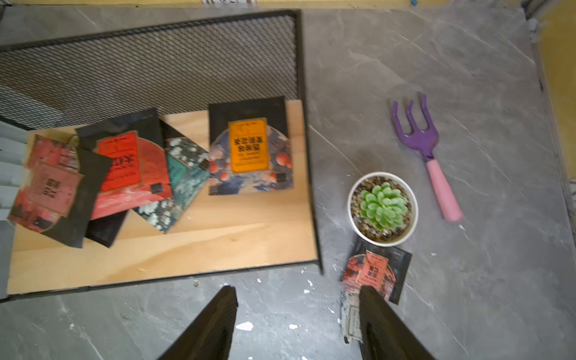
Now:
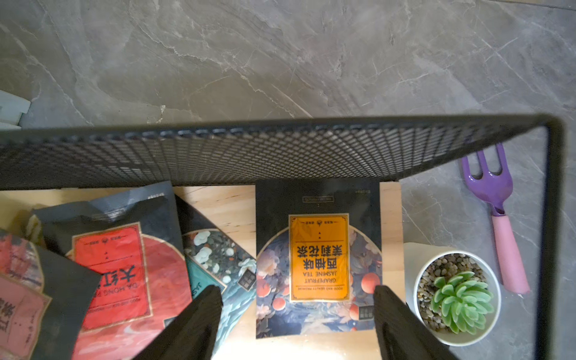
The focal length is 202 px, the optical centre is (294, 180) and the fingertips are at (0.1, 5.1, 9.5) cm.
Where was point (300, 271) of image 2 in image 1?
[236, 153]
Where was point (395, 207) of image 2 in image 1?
[297, 115]
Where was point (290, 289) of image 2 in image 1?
[231, 165]
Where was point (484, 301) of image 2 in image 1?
[398, 203]
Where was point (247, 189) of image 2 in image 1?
[203, 112]
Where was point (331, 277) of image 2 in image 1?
[256, 155]
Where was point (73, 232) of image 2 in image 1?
[97, 138]
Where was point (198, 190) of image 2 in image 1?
[173, 116]
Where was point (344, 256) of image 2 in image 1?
[264, 143]
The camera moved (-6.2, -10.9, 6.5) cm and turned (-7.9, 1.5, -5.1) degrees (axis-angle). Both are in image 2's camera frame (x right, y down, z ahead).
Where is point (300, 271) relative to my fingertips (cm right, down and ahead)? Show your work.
Match in image 1: (236, 153)
Lens distortion: small
With the camera's turn undone = (236, 153) rotated by (7.9, -1.5, 5.1) degrees = (232, 118)
Parallax in y = 118 - 271 = -153 px
Pixels from centre = 118 - 180 = -62 px
Depth = (focal length · move down - pixels from centre · move ahead) / parallax = (202 · (-10.9) - (-62) · 6.5) / (-153) = (-2201.8 - (-403)) / (-153) = -1798.8 / (-153) = 11.8 cm
Right of the camera ≈ 0.4 cm
Down from the camera ≈ 4.9 cm
Offset = (right, down, depth) - fingertips = (0.4, 4.9, 11.8) - (0.1, 5.1, 9.5) = (0.3, -0.2, 2.3) cm
Between the fingers? no
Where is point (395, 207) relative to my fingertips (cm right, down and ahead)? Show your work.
Match in image 1: (297, 115)
Lens distortion: small
With the camera's turn undone = (297, 115) rotated by (7.9, -1.5, 5.1) degrees = (299, 83)
Parallax in y = 83 - 207 = -124 px
Pixels from centre = 83 - 180 = -97 px
Depth = (focal length · move down - pixels from centre · move ahead) / parallax = (202 · (-10.9) - (-97) · 6.5) / (-124) = (-2201.8 - (-630.5)) / (-124) = -1571.3 / (-124) = 12.7 cm
Right of the camera = (x - centre x) · depth / focal length = (395 - 294) · 12.7 / 202 = 6.3 cm
Down from the camera = (y - centre y) · depth / focal length = (207 - 180) · 12.7 / 202 = 1.7 cm
Offset = (right, down, depth) - fingertips = (6.3, 1.7, 12.7) - (0.1, 5.1, 9.5) = (6.2, -3.4, 3.2) cm
Between the fingers? no
